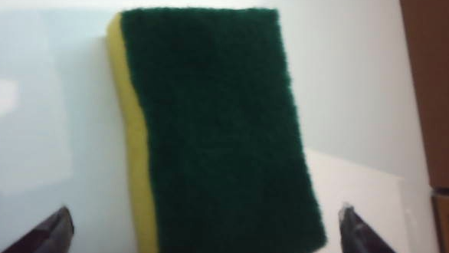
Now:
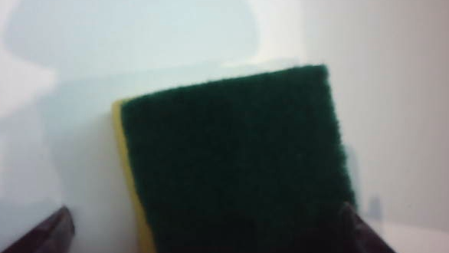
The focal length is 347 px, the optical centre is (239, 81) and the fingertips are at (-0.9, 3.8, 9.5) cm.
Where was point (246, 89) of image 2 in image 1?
[216, 17]
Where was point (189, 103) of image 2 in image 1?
[172, 20]
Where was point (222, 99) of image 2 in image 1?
[198, 21]
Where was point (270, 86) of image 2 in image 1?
[235, 18]
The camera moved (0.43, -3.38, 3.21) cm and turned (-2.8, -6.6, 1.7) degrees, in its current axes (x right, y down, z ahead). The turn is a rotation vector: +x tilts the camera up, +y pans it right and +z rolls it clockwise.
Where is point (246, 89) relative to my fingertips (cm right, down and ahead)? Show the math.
Match in image 1: (216, 17)
Lens distortion: small
With the camera's turn undone = (216, 17) rotated by (2.8, 6.6, -1.7) degrees = (254, -1)
Parallax in y = -1 - 89 = -90 px
Pixels from centre = -1 - 81 = -82 px
Depth = (focal length · move down - pixels from centre · move ahead) / parallax = (347 · (-3.38) - (-82) · 3.21) / (-90) = (-1172.86 - (-263.22)) / (-90) = -909.64 / (-90) = 10.1 cm
Right of the camera = (x - centre x) · depth / focal length = (246 - 239) · 10.1 / 347 = 0.2 cm
Down from the camera = (y - centre y) · depth / focal length = (89 - 81) · 10.1 / 347 = 0.2 cm
Offset = (right, down, depth) - fingertips = (0.2, 0.2, 10.1) - (-0.9, 3.8, 9.5) = (1.1, -3.6, 0.6) cm
Between the fingers? no
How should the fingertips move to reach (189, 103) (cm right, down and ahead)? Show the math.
Match in image 1: (172, 20)
Lens distortion: small
With the camera's turn undone = (172, 20) rotated by (2.8, 6.6, -1.7) degrees = (210, 5)
Parallax in y = 5 - 103 = -98 px
Pixels from centre = 5 - 81 = -76 px
Depth = (focal length · move down - pixels from centre · move ahead) / parallax = (347 · (-3.38) - (-76) · 3.21) / (-98) = (-1172.86 - (-243.96)) / (-98) = -928.9 / (-98) = 9.5 cm
Right of the camera = (x - centre x) · depth / focal length = (189 - 239) · 9.5 / 347 = -1.4 cm
Down from the camera = (y - centre y) · depth / focal length = (103 - 81) · 9.5 / 347 = 0.6 cm
Offset = (right, down, depth) - fingertips = (-1.4, 0.6, 9.5) - (-0.9, 3.8, 9.5) = (-0.5, -3.2, 0.0) cm
Between the fingers? no
